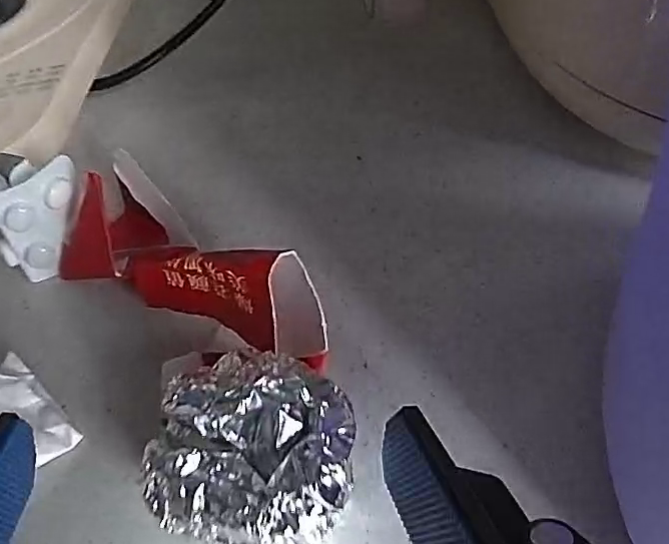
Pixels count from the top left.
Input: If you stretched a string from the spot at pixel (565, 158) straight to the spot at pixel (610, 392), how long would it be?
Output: ~10cm
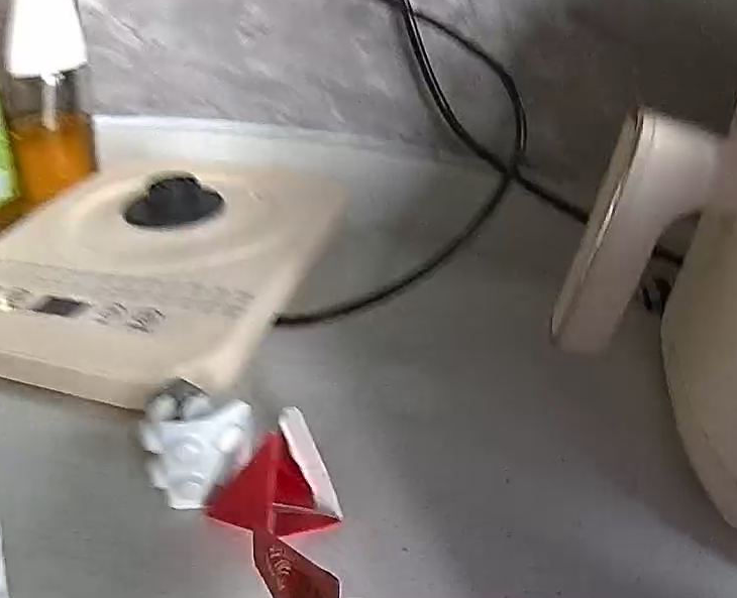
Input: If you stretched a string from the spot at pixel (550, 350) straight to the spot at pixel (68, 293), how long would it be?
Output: ~23cm
